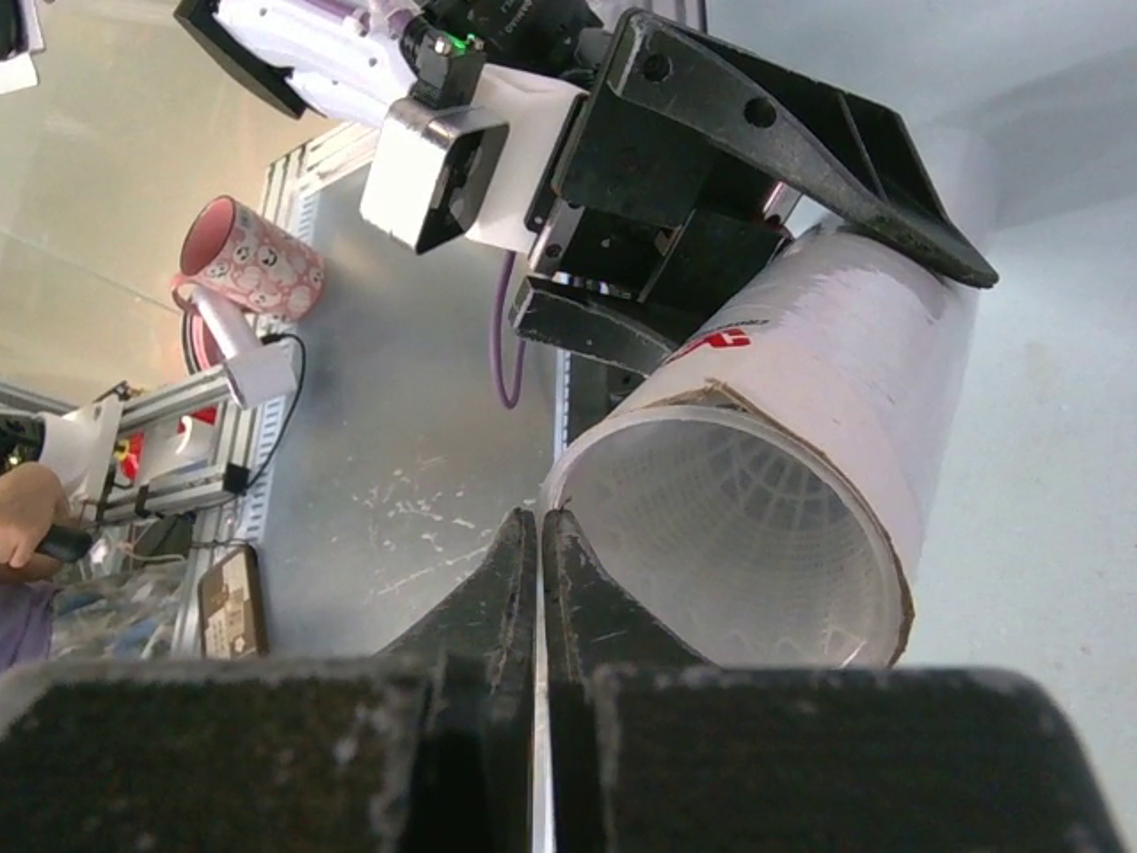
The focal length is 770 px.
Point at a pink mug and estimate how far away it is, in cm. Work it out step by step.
Position in the image: (247, 258)
Edge pixels: (182, 250), (322, 264)
Apparent size = √((322 − 182)² + (264 − 250)²) = 141 px
Real size ≈ 13.2 cm
Depth = focal length × real size ÷ apparent size = 770 × 13.2 ÷ 141 = 72.1 cm
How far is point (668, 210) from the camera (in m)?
0.259
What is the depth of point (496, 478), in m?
0.579
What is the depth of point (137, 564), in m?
0.894
